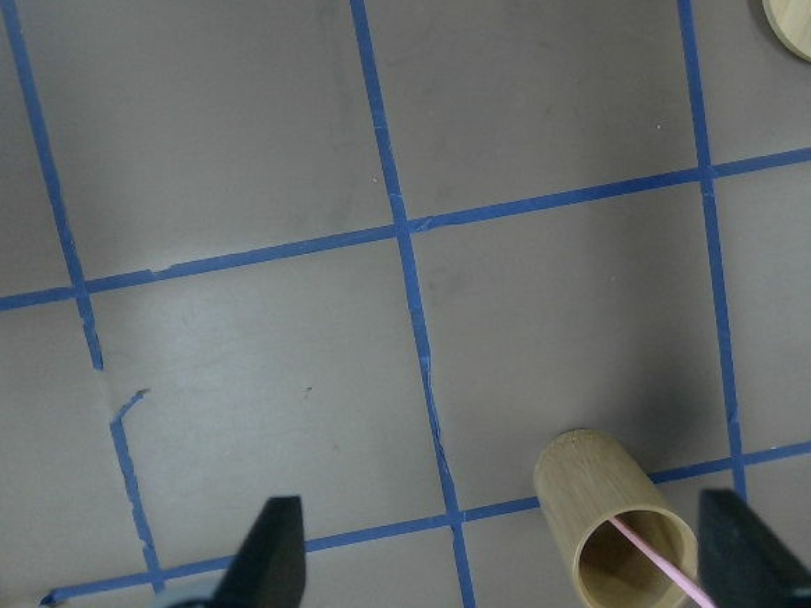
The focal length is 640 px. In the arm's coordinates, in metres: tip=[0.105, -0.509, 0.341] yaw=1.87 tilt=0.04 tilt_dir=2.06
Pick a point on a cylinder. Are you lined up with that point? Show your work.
Cylinder: pixel (590, 483)
Spot straight below the gripper: (446, 310)
Gap right in the picture ≈ 0.094 m
Gap up in the picture ≈ -0.110 m
Picture right, in the arm's axes = (cos(yaw), sin(yaw)) = (cos(1.87), sin(1.87)) = (-0.295, 0.956)
Picture up, in the arm's axes = (-sin(yaw), cos(yaw)) = (-0.956, -0.295)
Move = gap right · picture right + gap up · picture up = 0.094 · (-0.295, 0.956) + (-0.110) · (-0.956, -0.295) = (0.077, 0.122) m
New position = tip + move = (0.105, -0.509) + (0.077, 0.122) = (0.182, -0.387) m
Distance to move = √(0.077² + 0.122²) = 0.144 m
Lined up (within 0.02 m)? 0.144 ≥ 0.02, so no
